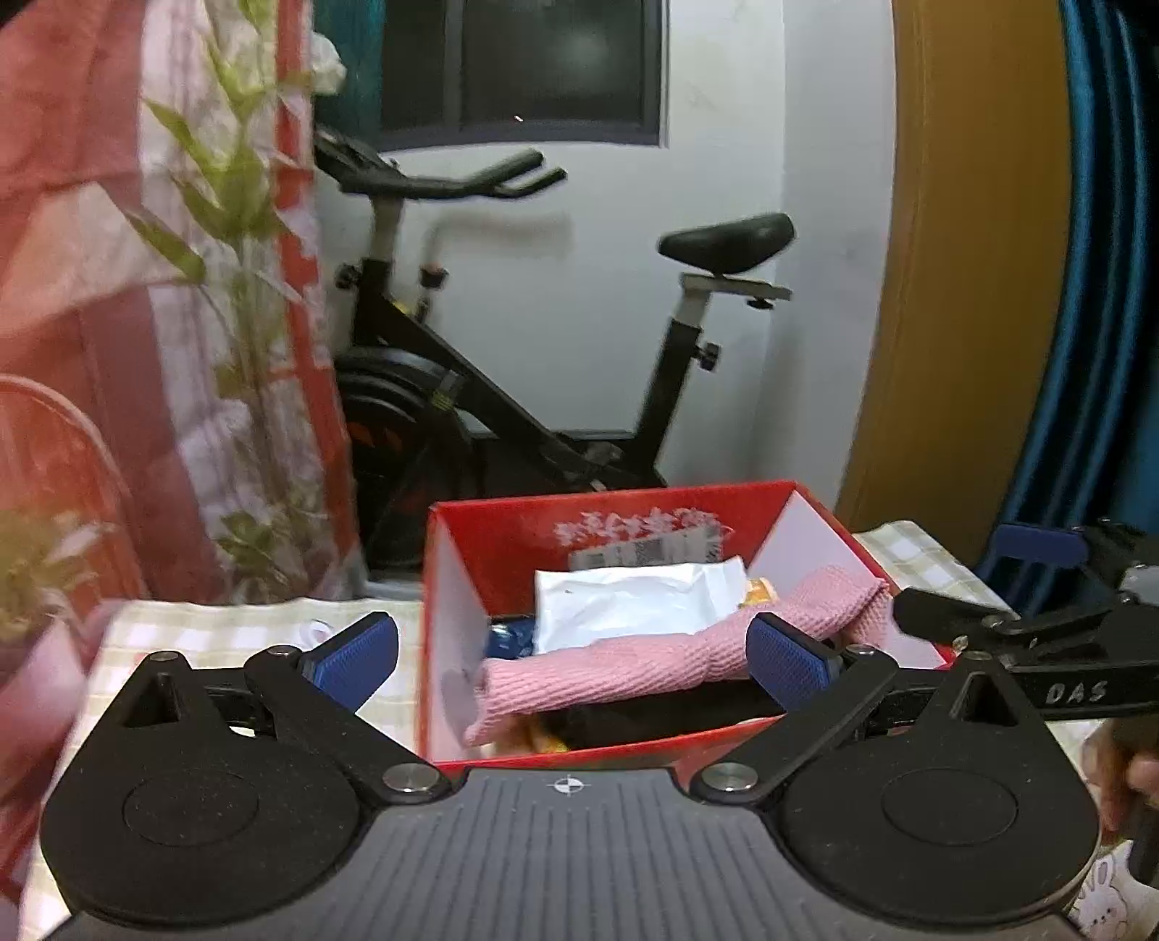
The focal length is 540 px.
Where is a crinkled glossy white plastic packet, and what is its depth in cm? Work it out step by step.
Pixel: (638, 604)
Edges: (535, 613), (744, 598)
Apparent size = √((744 − 535)² + (613 − 598)²) = 210 px
Actual size ≈ 15.3 cm
Depth = focal length × actual size / apparent size = 540 × 15.3 / 210 = 39.3 cm
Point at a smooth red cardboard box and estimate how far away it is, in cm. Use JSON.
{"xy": [500, 538], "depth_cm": 42.3}
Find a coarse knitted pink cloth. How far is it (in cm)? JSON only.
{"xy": [652, 663], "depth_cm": 27.9}
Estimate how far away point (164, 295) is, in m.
0.464
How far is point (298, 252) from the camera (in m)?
0.728
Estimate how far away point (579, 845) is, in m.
0.049
